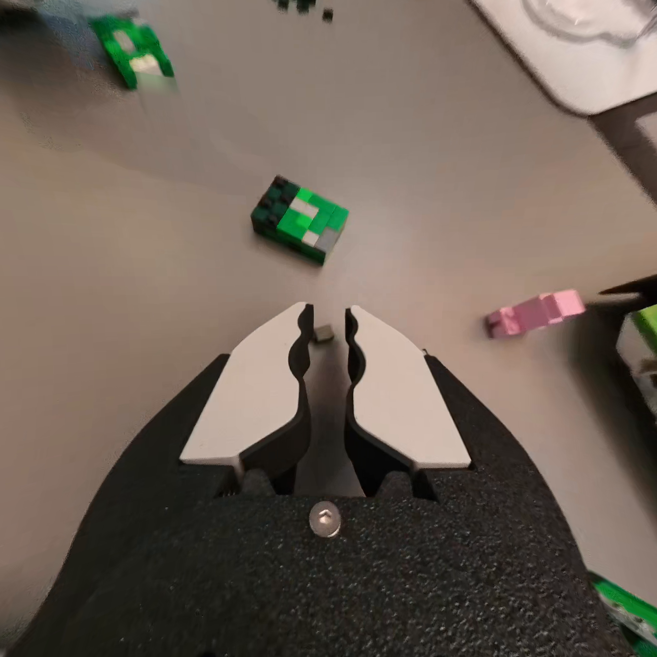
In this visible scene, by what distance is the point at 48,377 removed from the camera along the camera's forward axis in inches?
5.44

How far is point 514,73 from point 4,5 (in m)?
0.38

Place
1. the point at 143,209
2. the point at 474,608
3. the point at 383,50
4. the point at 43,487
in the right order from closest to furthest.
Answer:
the point at 474,608 < the point at 43,487 < the point at 143,209 < the point at 383,50

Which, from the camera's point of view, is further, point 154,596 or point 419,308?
point 419,308

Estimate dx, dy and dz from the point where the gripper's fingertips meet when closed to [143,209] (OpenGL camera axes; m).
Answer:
(-0.112, 0.062, -0.024)

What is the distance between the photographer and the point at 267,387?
0.266 ft

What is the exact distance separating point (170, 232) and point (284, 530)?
173 millimetres

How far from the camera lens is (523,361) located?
0.17 m

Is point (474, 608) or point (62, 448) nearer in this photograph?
point (474, 608)

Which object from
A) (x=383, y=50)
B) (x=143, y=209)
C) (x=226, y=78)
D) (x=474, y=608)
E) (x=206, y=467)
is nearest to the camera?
(x=474, y=608)

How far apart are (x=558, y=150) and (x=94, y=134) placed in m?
0.34

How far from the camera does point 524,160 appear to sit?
0.21m

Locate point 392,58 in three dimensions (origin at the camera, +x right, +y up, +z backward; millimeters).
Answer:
(52, 222, -227)

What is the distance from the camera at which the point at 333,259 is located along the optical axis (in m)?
0.17

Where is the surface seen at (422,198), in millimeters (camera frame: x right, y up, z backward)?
(66, 92, -194)

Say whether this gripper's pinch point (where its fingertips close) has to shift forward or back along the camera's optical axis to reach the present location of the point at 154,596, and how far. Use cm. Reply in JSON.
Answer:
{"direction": "back", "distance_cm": 10.3}

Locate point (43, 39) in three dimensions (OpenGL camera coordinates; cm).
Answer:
(-19.5, 19.8, -18.9)

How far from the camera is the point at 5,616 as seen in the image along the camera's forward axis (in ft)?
0.38

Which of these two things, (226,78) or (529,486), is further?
(226,78)

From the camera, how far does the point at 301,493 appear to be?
13.9 cm

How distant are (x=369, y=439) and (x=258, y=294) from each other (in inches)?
4.64

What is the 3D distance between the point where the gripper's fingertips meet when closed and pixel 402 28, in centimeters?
27.3

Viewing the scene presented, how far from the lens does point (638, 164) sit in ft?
0.75

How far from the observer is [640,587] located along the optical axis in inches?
5.70

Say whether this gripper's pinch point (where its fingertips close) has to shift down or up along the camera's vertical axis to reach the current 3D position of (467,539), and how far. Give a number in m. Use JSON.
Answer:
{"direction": "down", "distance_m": 0.046}

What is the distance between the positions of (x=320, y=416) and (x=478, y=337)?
0.357ft

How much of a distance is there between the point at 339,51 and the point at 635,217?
0.27m
